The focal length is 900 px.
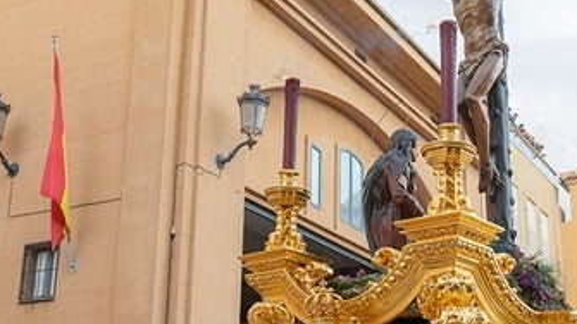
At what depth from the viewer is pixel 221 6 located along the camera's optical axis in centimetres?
1021

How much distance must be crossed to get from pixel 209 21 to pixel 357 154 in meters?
4.47

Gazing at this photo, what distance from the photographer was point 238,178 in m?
9.92

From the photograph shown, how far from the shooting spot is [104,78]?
10.2m

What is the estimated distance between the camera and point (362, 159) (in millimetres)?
13889

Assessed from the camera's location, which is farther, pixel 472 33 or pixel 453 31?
pixel 472 33

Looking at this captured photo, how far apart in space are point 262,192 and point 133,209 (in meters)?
2.17

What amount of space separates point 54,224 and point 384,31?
6954 mm

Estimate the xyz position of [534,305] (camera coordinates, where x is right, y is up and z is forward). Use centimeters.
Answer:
(161, -94, 584)

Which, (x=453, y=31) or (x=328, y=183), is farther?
(x=328, y=183)

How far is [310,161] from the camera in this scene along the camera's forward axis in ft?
40.5

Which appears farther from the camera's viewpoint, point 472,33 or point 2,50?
point 2,50

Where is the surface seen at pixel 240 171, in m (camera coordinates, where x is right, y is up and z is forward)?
(-0.54, -0.11, 9.97)

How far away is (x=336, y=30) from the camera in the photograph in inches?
527

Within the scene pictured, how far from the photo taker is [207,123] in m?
9.56

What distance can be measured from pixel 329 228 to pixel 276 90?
217 centimetres

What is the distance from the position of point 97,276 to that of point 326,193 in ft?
14.2

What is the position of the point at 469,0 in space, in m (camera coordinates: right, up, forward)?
(1.29, 1.14, 6.55)

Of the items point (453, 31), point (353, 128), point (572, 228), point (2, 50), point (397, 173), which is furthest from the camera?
point (572, 228)

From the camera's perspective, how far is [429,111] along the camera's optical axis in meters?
16.2

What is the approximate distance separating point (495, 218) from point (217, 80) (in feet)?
14.3

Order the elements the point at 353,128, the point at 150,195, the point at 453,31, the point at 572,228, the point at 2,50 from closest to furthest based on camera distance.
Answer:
the point at 453,31
the point at 150,195
the point at 2,50
the point at 353,128
the point at 572,228

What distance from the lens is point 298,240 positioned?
18.9ft
